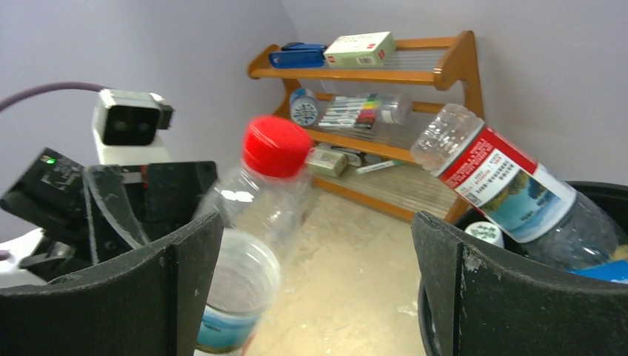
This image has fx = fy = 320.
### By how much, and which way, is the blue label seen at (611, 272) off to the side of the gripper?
Right 7.8 in

